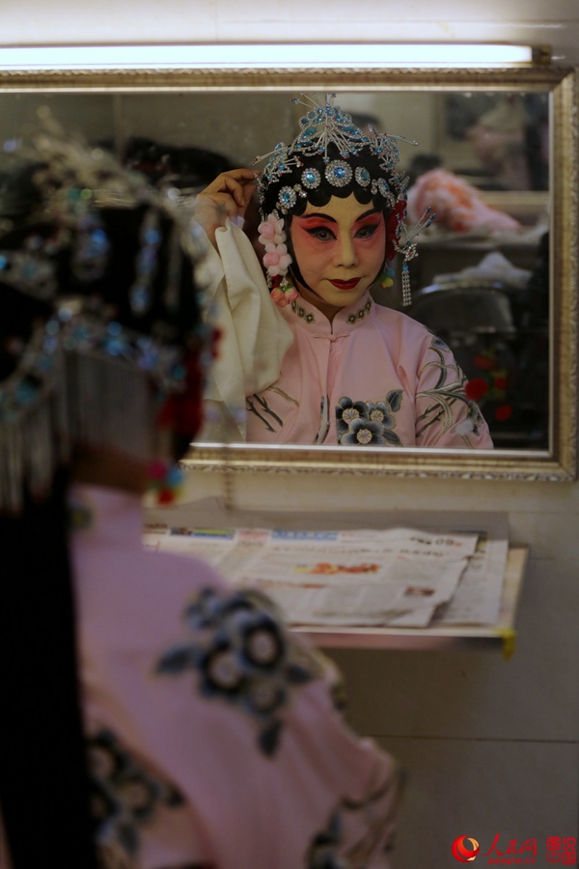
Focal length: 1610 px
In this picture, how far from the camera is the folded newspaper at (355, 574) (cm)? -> Looks like 213 cm.
